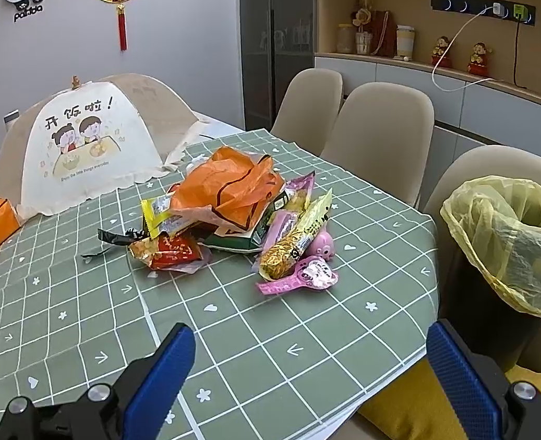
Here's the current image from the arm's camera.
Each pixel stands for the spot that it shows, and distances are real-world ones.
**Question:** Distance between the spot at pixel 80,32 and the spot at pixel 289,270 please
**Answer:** roughly 82.5 inches

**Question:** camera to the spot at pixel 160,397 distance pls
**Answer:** roughly 3.3 inches

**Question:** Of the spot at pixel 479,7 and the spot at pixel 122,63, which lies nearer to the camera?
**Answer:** the spot at pixel 479,7

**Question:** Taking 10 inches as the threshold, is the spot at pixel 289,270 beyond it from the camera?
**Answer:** yes

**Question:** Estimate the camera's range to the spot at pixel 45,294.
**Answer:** roughly 14.6 inches

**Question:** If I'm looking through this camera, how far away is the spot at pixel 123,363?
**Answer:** roughly 11.1 inches

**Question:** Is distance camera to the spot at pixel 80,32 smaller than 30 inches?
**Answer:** no

